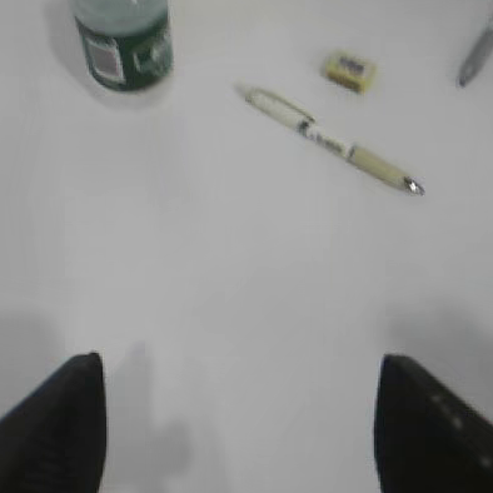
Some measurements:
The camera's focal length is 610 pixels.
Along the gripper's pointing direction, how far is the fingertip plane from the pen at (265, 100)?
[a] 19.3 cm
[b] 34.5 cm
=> b
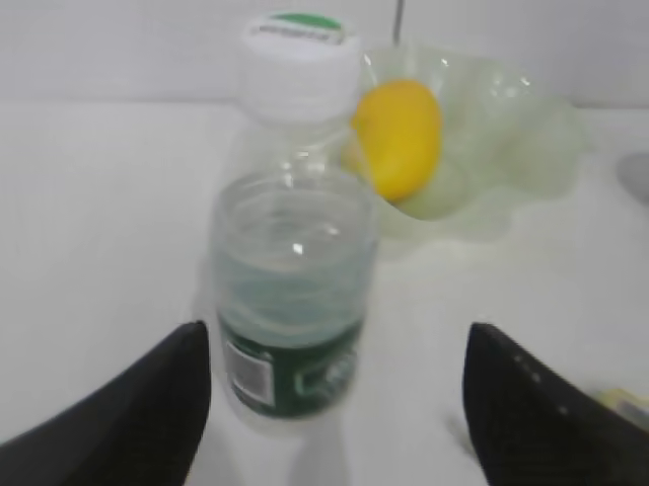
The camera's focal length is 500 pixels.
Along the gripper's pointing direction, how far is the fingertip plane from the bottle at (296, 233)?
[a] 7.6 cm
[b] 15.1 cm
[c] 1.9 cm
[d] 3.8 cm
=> d
